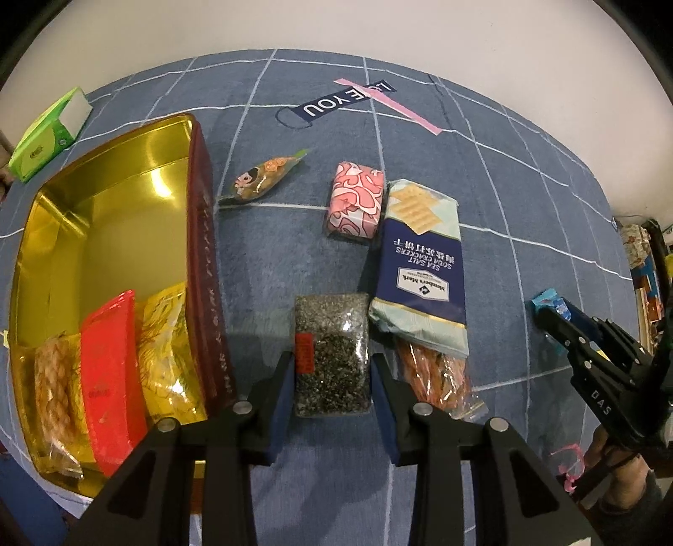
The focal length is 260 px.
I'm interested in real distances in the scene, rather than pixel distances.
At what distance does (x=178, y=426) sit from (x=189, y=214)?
92mm

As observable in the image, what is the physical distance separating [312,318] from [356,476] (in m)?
0.102

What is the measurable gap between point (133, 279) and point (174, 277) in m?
0.035

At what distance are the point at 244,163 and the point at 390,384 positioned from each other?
18.2cm

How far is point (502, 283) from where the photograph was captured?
177 millimetres

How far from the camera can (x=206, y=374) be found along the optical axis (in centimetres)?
9.2

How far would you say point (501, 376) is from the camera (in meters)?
0.155

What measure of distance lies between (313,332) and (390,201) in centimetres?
9.9

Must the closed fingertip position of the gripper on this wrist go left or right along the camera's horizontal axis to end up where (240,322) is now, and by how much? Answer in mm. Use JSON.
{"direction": "left", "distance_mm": 53}

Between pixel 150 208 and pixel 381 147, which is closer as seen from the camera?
pixel 150 208

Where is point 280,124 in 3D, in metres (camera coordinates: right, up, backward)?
(-0.045, 0.147, -0.192)

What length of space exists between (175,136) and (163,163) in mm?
32

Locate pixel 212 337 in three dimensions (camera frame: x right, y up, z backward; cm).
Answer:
(-5.6, -2.2, -11.1)

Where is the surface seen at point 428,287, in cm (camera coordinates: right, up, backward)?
(5.0, 0.1, -12.7)

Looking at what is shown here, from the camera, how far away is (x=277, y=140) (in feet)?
0.608

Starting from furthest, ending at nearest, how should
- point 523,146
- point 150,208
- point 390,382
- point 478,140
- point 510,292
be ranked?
point 523,146
point 478,140
point 510,292
point 150,208
point 390,382

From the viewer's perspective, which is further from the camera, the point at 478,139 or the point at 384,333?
the point at 478,139

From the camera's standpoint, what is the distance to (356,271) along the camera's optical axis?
162 millimetres

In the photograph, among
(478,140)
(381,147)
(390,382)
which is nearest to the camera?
(390,382)

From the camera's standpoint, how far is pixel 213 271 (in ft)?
0.456

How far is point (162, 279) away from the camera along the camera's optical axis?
142mm

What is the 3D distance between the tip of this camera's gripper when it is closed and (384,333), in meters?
0.039

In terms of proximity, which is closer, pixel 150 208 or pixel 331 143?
pixel 150 208

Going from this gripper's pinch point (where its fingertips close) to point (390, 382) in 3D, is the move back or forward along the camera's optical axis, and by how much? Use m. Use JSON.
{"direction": "back", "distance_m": 0.038}

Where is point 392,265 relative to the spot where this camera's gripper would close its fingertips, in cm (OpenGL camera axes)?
(3.2, 4.8, -0.2)

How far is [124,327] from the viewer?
0.105 m

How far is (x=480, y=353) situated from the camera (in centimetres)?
15.7
